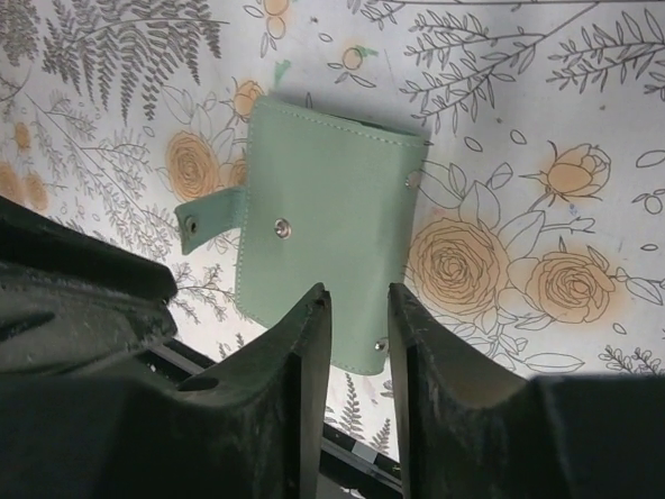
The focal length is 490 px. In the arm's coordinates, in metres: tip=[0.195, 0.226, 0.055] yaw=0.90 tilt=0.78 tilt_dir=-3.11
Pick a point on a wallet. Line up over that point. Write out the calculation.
Wallet: at (319, 209)
Spot straight below the gripper: (429, 248)
Offset right in the picture ≈ -0.043 m
Offset up in the picture ≈ 0.013 m
Picture right, in the arm's axes = (cos(yaw), sin(yaw)) = (cos(0.90), sin(0.90)) = (0.622, 0.783)
Picture up, in the arm's axes = (-sin(yaw), cos(yaw)) = (-0.783, 0.622)
Move = offset right * picture right + offset up * picture up = -0.043 * (0.622, 0.783) + 0.013 * (-0.783, 0.622) = (-0.037, -0.026) m
New position = tip + move = (0.195, 0.226) + (-0.037, -0.026) = (0.158, 0.200) m
Distance to move = sqrt((-0.037)^2 + (-0.026)^2) = 0.045 m
Lined up already (within 0.02 m)? 0.045 >= 0.02, so no
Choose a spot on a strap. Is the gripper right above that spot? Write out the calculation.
Strap: at (209, 215)
Spot straight below the gripper: (429, 248)
Offset right in the picture ≈ -0.093 m
Offset up in the picture ≈ 0.006 m
Picture right, in the arm's axes = (cos(yaw), sin(yaw)) = (cos(0.90), sin(0.90)) = (0.622, 0.783)
Picture up, in the arm's axes = (-sin(yaw), cos(yaw)) = (-0.783, 0.622)
Move = offset right * picture right + offset up * picture up = -0.093 * (0.622, 0.783) + 0.006 * (-0.783, 0.622) = (-0.063, -0.069) m
New position = tip + move = (0.195, 0.226) + (-0.063, -0.069) = (0.132, 0.157) m
Distance to move = sqrt((-0.063)^2 + (-0.069)^2) = 0.093 m
Lined up (within 0.02 m)? 0.093 >= 0.02, so no
